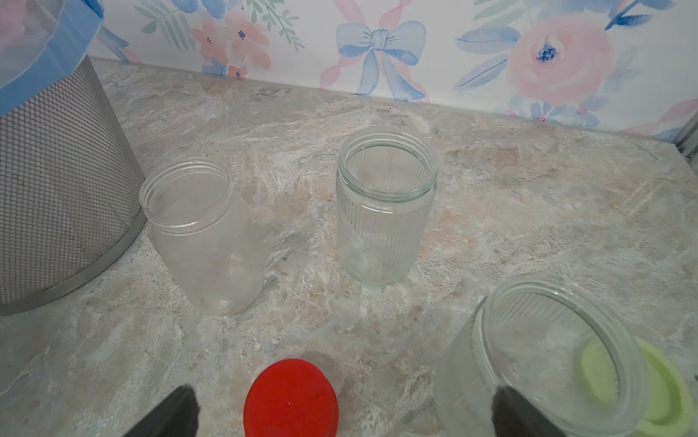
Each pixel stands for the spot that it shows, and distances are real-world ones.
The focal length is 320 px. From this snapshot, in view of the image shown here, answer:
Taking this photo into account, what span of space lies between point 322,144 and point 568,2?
38.5 cm

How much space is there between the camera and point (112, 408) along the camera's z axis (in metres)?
0.258

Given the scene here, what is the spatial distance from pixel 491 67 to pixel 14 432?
0.673 metres

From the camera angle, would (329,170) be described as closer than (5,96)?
No

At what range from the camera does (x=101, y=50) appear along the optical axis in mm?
645

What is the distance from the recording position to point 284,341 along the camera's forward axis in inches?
11.63

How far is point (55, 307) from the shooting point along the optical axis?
1.012 feet

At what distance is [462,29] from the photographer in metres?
0.491

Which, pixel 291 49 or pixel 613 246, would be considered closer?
pixel 613 246

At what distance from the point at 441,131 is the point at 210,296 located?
1.292 ft

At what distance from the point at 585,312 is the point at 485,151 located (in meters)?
0.335

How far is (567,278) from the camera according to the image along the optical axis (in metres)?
0.342

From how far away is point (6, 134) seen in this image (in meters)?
0.223

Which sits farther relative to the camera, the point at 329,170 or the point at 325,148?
the point at 325,148

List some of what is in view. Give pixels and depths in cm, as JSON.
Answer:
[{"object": "lid", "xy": [291, 423], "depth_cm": 23.2}]

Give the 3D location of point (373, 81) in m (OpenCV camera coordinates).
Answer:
(0.043, -0.228, 0.575)

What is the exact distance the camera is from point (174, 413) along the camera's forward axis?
8.3 cm

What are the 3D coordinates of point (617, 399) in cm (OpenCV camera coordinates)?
(13.0, 8.2, 15.6)
